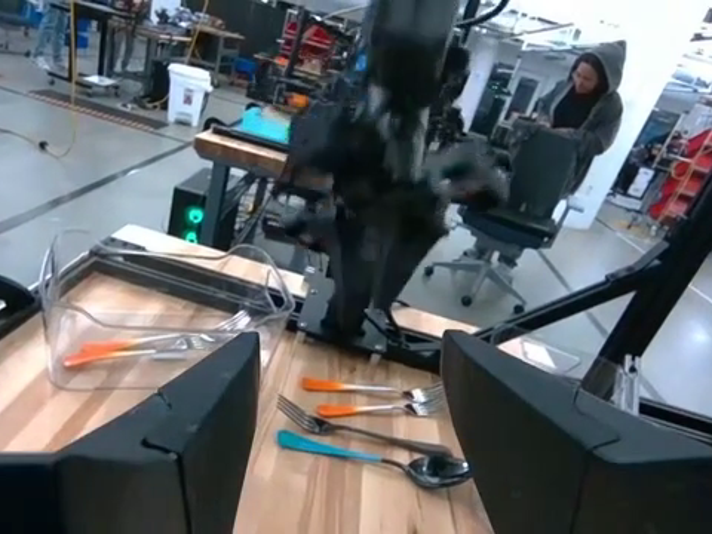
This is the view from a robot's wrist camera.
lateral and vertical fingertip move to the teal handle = 3.4 cm to the left, 27.6 cm down
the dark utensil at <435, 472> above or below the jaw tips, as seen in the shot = below
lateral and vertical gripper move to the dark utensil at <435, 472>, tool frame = 11.6 cm to the right, 30.7 cm down
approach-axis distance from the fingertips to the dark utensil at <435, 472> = 29.6 cm
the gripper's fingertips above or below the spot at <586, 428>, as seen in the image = above
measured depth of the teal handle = 49.3 cm
